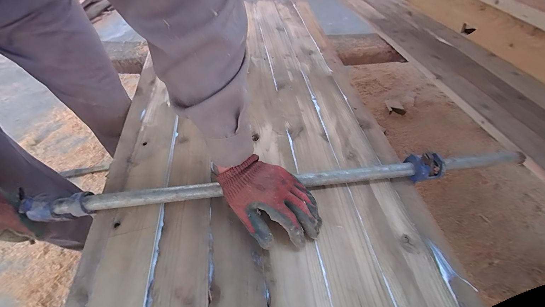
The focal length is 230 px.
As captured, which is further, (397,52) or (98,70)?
(397,52)

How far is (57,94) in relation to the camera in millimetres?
527

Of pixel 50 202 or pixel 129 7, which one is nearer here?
pixel 129 7

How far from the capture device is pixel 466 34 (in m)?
0.836

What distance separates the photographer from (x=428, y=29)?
84.1 cm

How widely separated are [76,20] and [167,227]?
1.527ft

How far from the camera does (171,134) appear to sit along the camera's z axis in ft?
1.682

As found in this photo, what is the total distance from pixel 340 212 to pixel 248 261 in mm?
173

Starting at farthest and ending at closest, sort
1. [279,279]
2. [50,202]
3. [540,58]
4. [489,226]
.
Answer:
[489,226], [540,58], [50,202], [279,279]

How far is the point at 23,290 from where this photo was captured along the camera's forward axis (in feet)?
2.490

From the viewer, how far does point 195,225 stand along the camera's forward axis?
38.5 cm

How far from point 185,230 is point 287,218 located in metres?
0.172

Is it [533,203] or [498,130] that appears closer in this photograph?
[498,130]

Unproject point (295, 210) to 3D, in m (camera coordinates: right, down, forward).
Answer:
(0.035, 0.086, 0.352)

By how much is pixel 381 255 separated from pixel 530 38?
79.4cm

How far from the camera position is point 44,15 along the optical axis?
43.5 cm

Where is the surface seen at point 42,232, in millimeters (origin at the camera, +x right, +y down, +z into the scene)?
(-395, 135, 399)

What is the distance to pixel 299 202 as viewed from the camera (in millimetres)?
359

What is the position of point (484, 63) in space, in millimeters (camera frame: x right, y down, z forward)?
(638, -269, 700)

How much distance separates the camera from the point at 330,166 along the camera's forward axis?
18.18 inches

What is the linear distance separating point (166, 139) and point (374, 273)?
46.1 cm

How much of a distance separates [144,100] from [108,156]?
0.717 meters

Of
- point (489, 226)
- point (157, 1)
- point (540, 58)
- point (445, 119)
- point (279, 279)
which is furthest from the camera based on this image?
point (445, 119)
